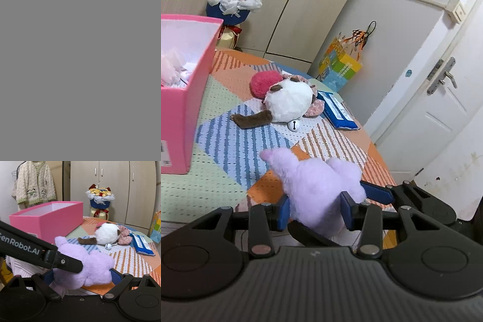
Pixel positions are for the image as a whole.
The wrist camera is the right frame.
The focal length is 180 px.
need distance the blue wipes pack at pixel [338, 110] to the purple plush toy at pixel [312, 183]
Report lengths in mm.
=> About 296 millimeters apart.
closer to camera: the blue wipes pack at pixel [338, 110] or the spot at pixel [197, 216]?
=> The spot at pixel [197, 216], by the look of it.
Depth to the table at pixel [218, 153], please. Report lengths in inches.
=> The depth is 8.1 inches.
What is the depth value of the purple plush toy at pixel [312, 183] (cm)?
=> The camera is 14.4 centimeters from the purple plush toy at pixel [312, 183].
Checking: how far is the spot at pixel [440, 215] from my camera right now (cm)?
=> About 15.0 centimeters.
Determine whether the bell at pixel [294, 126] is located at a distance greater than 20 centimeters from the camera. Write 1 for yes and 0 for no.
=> 1
